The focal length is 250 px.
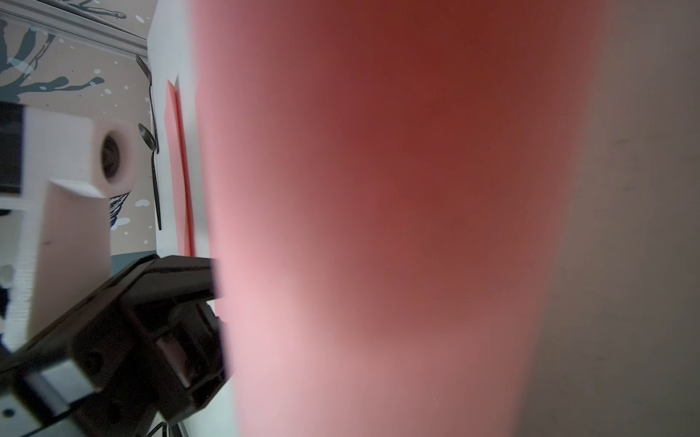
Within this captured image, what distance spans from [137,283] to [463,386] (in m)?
0.146

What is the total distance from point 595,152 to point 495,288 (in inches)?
1.74

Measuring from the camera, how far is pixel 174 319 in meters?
0.113

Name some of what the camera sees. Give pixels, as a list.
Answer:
- blurred pink paper (379, 189)

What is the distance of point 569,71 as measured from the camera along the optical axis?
0.066 meters

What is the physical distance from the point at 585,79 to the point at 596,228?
0.036 m

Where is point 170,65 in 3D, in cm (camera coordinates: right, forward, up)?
(-28.9, 39.1, 22.5)

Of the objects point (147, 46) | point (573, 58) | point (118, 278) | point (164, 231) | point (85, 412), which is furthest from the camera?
point (147, 46)

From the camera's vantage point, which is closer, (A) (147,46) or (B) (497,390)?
(B) (497,390)

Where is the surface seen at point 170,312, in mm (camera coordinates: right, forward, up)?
(-83, 113, -42)

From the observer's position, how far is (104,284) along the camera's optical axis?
125 millimetres

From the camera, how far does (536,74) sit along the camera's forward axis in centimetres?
7.1

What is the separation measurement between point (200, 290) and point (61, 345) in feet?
0.143

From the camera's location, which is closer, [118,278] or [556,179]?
[556,179]

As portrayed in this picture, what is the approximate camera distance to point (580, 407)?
6.7 centimetres

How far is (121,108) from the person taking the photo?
574 mm

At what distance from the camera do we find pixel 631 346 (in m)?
0.060

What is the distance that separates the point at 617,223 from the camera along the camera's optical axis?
61 mm
